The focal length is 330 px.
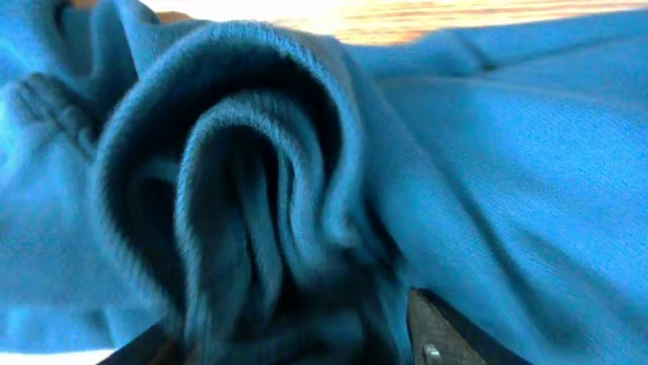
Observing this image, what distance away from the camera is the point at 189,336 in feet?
0.233

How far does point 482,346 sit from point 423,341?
0.024 m

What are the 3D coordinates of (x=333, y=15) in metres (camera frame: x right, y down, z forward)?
(0.005, -0.069, 0.137)

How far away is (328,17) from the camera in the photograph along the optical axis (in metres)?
0.137

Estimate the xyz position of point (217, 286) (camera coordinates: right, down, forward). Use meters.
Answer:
(-0.026, 0.026, 0.081)

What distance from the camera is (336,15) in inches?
5.36

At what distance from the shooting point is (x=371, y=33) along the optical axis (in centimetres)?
13.4

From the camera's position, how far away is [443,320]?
0.234 ft

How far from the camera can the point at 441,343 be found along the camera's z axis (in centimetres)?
7.2

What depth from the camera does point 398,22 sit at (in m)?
0.130

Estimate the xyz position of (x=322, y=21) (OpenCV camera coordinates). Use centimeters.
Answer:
(0.1, -6.7, 13.8)

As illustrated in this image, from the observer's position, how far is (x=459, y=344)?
0.064 meters

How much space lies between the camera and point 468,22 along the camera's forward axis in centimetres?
12.3
